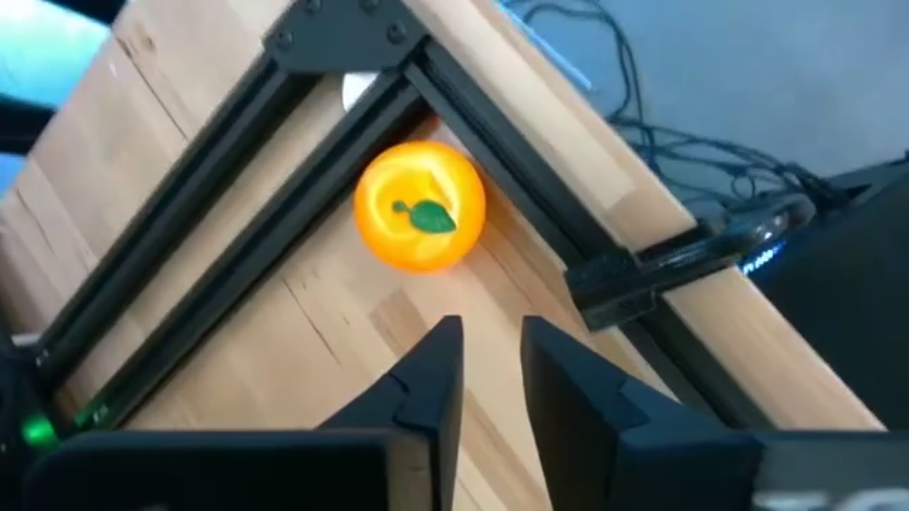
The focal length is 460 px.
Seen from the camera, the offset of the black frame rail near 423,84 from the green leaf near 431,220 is 0.4 cm to the left, 5.8 cm up and 2.3 cm forward.
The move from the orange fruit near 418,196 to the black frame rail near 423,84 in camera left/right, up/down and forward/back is 0.0 cm to the right, 4.9 cm up and 2.1 cm forward.
